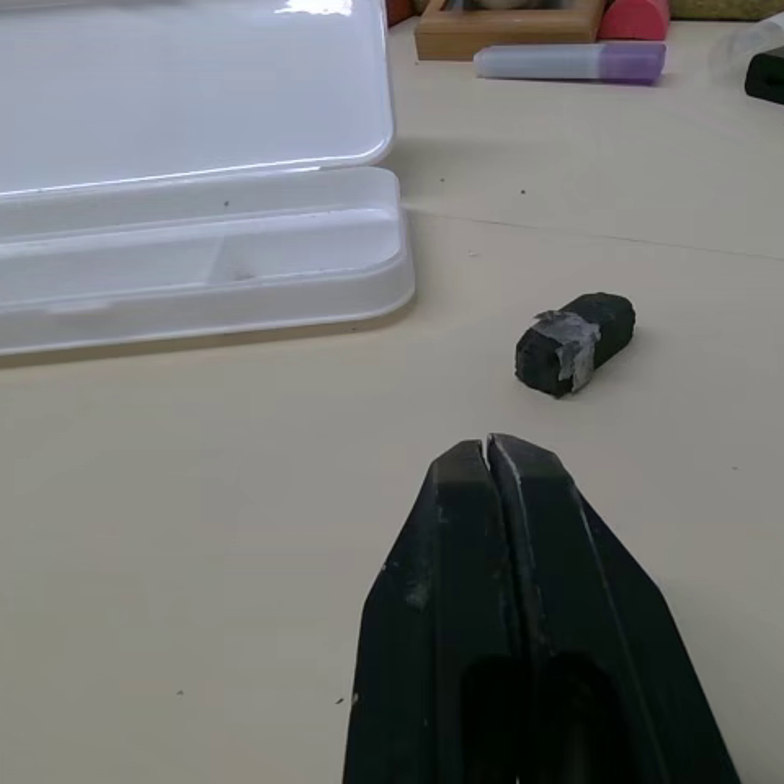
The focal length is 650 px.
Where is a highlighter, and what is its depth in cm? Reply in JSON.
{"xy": [619, 61], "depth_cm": 37.8}
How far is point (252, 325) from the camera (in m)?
0.202
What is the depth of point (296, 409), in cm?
17.6
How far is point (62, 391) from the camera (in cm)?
18.6
